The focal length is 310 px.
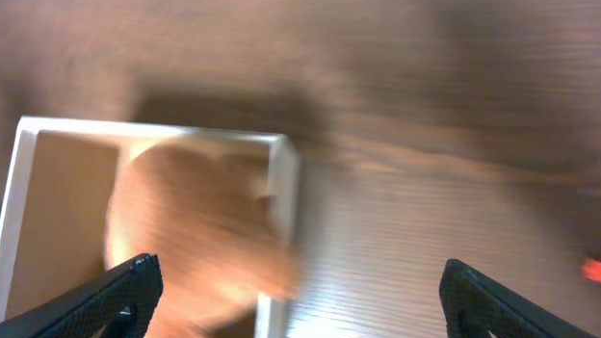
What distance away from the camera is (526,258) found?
262 millimetres

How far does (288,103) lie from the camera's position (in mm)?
297

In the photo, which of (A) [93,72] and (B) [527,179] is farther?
(A) [93,72]

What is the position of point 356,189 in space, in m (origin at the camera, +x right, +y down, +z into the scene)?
(0.051, 0.018, 0.282)

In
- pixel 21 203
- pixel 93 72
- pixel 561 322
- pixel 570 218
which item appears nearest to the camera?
pixel 561 322

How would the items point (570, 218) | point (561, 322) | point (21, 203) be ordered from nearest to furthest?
point (561, 322) < point (21, 203) < point (570, 218)

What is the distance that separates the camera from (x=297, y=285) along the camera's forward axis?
0.918ft

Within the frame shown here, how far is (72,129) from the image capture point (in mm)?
212

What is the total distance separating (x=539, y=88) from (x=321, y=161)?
20.2cm

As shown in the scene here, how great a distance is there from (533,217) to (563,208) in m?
0.03

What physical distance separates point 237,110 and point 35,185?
6.57 inches

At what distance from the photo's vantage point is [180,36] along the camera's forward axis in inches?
12.47

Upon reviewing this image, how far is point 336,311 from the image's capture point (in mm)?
274

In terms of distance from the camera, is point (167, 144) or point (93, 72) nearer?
point (167, 144)

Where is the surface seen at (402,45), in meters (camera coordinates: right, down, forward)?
(0.095, -0.115, 0.291)

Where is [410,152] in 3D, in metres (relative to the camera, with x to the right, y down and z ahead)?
(0.099, -0.015, 0.280)

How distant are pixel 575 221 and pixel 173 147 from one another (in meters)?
0.33

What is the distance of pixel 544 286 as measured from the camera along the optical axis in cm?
25.8

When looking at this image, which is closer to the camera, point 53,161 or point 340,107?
point 53,161

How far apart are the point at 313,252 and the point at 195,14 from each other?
0.27 meters

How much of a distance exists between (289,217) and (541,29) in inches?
11.07

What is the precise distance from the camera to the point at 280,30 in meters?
0.30

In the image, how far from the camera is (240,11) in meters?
0.31
